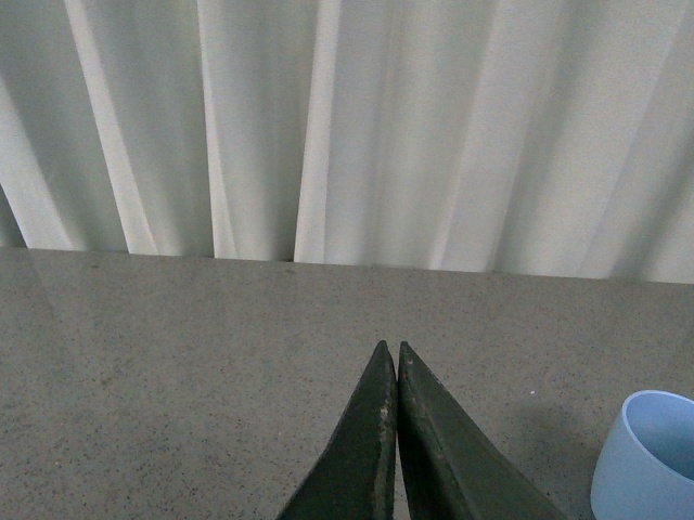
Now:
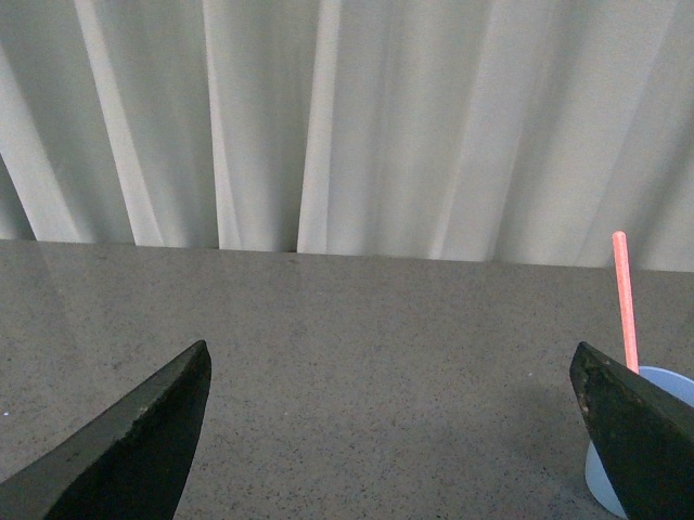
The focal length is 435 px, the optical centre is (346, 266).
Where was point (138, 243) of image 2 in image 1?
[131, 251]
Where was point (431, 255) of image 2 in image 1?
[430, 265]
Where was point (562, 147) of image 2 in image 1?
[565, 157]
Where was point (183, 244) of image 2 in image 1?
[177, 252]
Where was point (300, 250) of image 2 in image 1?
[297, 260]
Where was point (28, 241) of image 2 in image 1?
[18, 248]
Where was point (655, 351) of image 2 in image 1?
[660, 368]
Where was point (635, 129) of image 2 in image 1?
[641, 139]
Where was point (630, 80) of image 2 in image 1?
[636, 89]
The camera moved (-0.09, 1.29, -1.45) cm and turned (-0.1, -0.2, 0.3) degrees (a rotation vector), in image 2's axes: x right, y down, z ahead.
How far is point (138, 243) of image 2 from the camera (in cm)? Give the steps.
Match in image 1: (131, 251)
Lens distortion: small
Without the rotation = (131, 251) rotated by (0.1, 0.2, -0.3) degrees = (133, 251)
Shift in y = 251 − 243 = 8 px, too small to triangulate
Estimated depth ≈ 68.0 cm
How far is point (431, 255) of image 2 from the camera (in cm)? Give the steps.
Match in image 1: (430, 265)
Lens distortion: small
Without the rotation = (430, 265) rotated by (0.1, 0.2, -0.3) degrees = (432, 264)
Shift in y = 264 − 255 = 9 px, too small to triangulate
Estimated depth ≈ 67.1 cm
